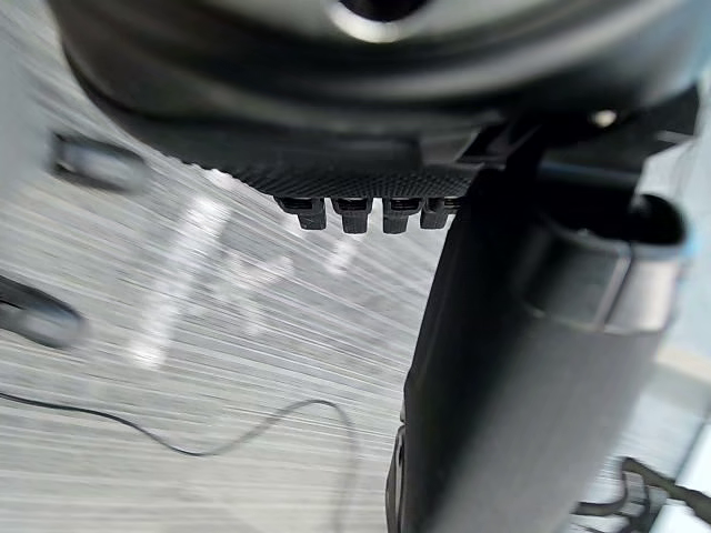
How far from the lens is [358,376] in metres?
0.901

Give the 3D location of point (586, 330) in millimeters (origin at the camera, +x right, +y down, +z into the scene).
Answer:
(25, 6, 39)

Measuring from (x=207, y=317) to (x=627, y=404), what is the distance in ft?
2.304

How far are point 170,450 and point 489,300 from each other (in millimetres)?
836

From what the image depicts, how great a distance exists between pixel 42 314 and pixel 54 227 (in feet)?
0.461

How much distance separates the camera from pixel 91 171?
0.499m

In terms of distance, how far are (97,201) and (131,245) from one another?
0.080m

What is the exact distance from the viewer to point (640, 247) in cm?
3.5

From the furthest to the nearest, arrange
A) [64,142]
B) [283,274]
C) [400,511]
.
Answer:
[283,274] → [64,142] → [400,511]

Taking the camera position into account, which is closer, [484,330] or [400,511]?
[484,330]

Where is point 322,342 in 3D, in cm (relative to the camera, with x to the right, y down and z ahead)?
(-11.4, 14.6, 81.0)

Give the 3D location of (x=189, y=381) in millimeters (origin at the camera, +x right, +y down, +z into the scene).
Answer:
(-360, 197, 664)

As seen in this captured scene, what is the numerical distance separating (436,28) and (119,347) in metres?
0.721

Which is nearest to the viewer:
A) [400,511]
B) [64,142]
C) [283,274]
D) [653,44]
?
[653,44]

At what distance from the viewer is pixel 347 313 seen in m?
0.825

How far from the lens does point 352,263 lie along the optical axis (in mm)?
793

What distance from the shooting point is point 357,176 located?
61 mm

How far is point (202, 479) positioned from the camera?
73.5 cm

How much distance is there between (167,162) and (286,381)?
50.9 centimetres

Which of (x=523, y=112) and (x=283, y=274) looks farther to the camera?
(x=283, y=274)

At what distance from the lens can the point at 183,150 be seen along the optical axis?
5.2 centimetres

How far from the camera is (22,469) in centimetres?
54.6
